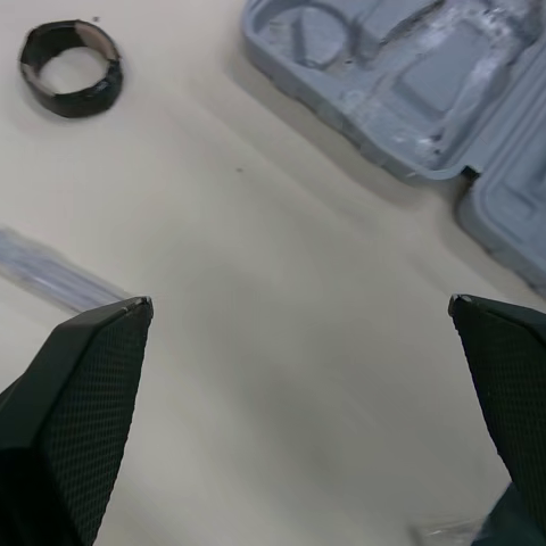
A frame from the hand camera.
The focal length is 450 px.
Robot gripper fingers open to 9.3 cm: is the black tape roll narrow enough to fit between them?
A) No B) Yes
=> B
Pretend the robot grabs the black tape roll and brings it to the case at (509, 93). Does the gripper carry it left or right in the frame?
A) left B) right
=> B
